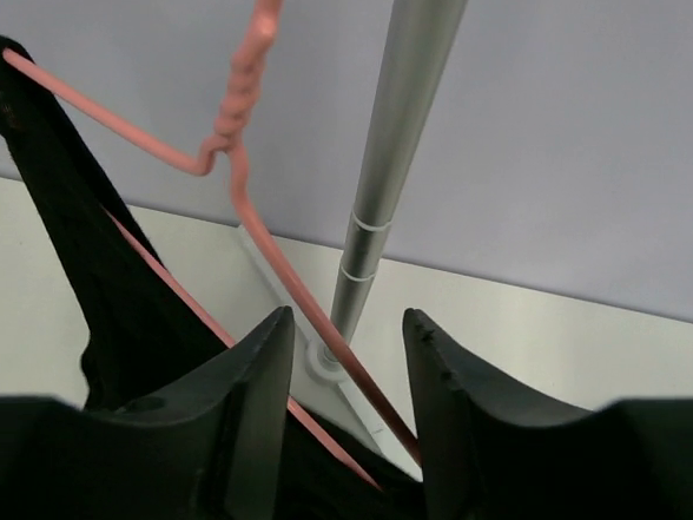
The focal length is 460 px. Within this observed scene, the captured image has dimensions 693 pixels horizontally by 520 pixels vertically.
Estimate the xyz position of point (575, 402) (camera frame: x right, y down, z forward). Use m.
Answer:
(0.269, 0.167, 0.526)

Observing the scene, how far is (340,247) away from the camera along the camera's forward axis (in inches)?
22.60

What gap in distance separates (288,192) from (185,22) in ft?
0.649

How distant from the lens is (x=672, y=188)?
1.276ft

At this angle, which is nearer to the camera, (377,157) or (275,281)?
(377,157)

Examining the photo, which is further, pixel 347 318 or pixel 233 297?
pixel 233 297

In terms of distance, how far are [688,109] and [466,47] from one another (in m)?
0.167

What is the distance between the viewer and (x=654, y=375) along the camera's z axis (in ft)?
1.832

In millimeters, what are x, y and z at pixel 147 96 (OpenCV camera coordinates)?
(-171, -141, 399)

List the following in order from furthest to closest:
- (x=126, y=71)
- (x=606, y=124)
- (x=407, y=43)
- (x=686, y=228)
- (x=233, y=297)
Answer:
(x=233, y=297) > (x=686, y=228) > (x=126, y=71) > (x=606, y=124) > (x=407, y=43)

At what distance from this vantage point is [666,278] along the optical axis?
1.703ft

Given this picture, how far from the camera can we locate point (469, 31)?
295mm

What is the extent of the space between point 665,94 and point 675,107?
0.052 ft

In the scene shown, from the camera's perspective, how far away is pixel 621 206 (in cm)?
42.2

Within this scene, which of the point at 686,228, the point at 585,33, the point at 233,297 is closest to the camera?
the point at 585,33

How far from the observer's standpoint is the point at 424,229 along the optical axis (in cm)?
50.9

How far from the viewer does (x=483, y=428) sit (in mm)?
62

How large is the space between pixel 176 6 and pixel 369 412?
0.391 metres

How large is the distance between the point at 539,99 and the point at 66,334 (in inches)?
19.76

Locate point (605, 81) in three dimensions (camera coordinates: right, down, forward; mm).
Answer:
(178, -123, 310)

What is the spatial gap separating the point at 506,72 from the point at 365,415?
340 millimetres

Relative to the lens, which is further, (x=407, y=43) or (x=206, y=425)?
(x=407, y=43)

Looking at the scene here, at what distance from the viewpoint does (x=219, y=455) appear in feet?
0.213
